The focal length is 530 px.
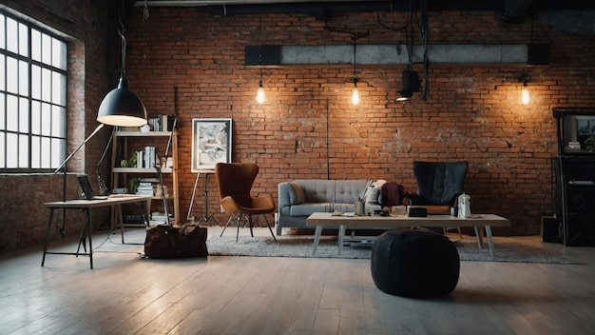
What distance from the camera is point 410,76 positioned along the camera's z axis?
774 centimetres

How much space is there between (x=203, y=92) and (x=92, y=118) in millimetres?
1777

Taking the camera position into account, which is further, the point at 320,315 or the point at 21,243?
the point at 21,243

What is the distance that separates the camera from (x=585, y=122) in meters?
7.98

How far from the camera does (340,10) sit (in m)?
8.45

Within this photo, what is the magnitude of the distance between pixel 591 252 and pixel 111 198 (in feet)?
18.7

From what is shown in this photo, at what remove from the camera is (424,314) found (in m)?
3.39

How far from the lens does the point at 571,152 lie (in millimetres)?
7781

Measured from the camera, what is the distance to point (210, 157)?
28.2 feet

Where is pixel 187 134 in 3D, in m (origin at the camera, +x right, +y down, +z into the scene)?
(-1.82, -0.54, 8.72)

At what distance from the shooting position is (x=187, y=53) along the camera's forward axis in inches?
343

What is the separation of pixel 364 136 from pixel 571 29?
11.7 ft

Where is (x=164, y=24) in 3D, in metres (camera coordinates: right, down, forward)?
(-2.20, -2.38, 8.75)

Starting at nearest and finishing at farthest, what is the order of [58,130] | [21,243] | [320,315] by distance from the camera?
1. [320,315]
2. [21,243]
3. [58,130]

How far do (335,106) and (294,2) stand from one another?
179cm

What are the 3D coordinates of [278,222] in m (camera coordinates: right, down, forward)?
(-0.27, 0.77, 7.38)

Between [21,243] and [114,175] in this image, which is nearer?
[21,243]

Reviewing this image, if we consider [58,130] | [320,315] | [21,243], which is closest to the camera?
[320,315]

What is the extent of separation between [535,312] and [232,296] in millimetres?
2112

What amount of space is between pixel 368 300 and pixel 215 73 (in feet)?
19.0

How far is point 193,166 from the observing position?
28.2ft

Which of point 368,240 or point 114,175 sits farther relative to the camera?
point 114,175

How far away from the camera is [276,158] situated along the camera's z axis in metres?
8.57
